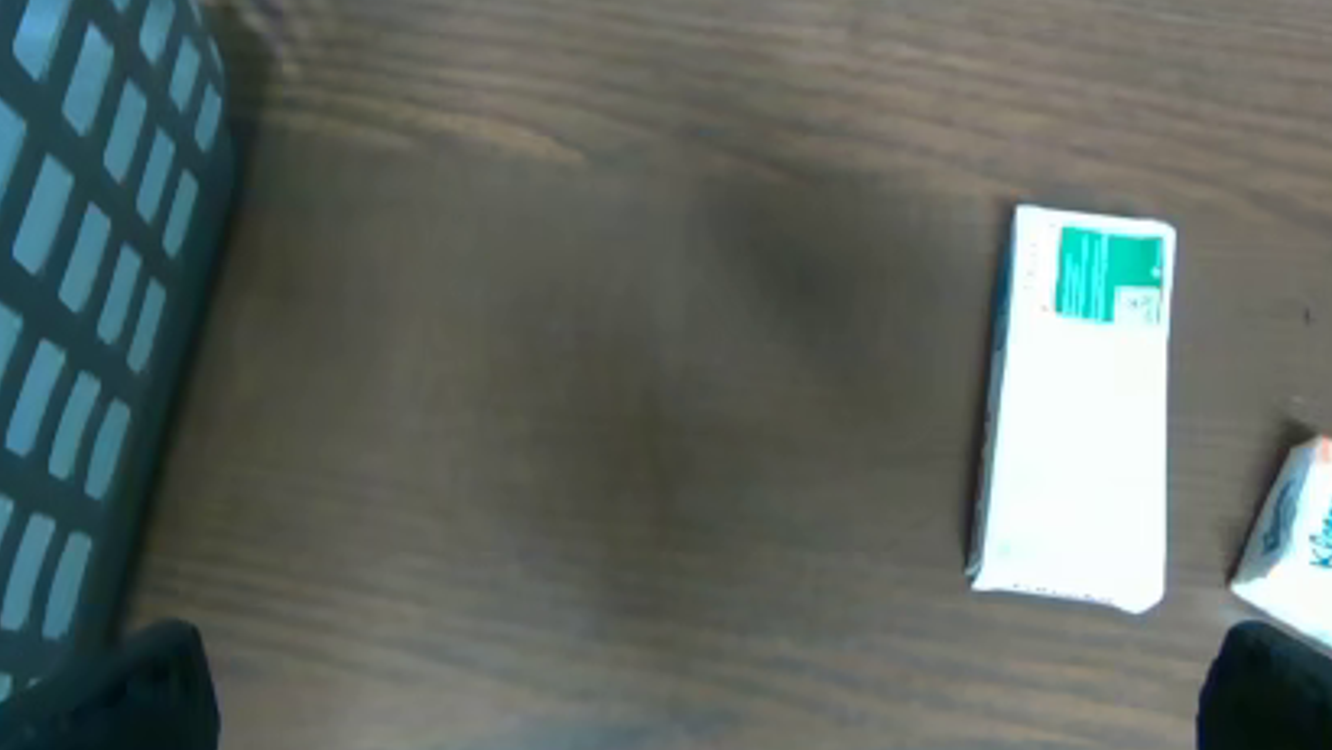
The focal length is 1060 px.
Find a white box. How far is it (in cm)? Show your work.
Location: (1070, 521)
Edges: (990, 399), (1165, 418)
Apparent size = sqrt((1165 - 990)^2 + (418 - 399)^2) = 176 px
Physical size: about 5.2 cm
Depth = focal length * physical size / apparent size = 1060 * 5.2 / 176 = 31.3 cm
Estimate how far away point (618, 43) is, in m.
0.397
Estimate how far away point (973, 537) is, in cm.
32.5
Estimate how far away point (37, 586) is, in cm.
25.4
